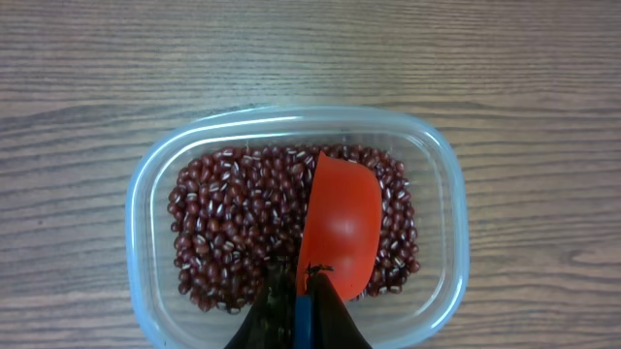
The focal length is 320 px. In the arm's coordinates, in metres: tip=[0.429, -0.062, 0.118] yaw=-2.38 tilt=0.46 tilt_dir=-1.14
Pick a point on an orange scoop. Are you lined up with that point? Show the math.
Orange scoop: at (343, 217)
Going straight down, the gripper lands at: (284, 236)
Gap right in the image: about 0.017 m
Gap up in the image: about 0.019 m
Image right, in the arm's axes = (cos(yaw), sin(yaw)) = (cos(-2.38), sin(-2.38)) = (-0.724, -0.690)
Image up, in the arm's axes = (-sin(yaw), cos(yaw)) = (0.690, -0.724)
Move = gap right * image right + gap up * image up = 0.017 * (-0.724, -0.690) + 0.019 * (0.690, -0.724) = (0.001, -0.025) m
Target = tip + move = (0.429, -0.062) + (0.001, -0.025) = (0.430, -0.087) m
Distance to move = sqrt(0.001^2 + (-0.025)^2) = 0.025 m
Lined up (within 0.02 m)? 0.025 >= 0.02, so no
